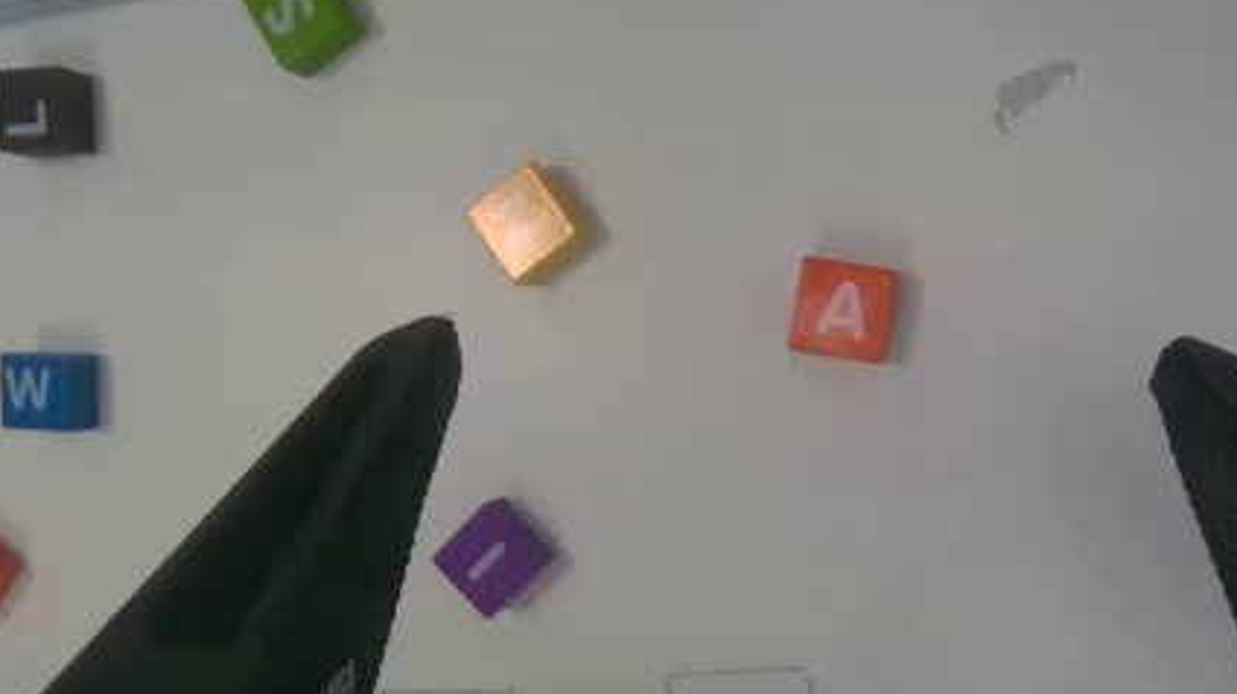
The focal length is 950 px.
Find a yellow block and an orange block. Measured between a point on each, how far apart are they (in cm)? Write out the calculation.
Yellow block: at (526, 228), depth ≈ 31.4 cm
Orange block: at (844, 290), depth ≈ 29.8 cm
Difference in the image plane ≈ 10.6 cm
Depth difference = 31.4 - 29.8 = 1.6 cm
Distance = √(difference in the image plane² + depth difference²) = √(10.6² + 1.6²) = 10.7 cm
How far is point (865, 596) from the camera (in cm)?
31.9
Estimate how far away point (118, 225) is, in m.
0.362
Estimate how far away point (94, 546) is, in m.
0.374
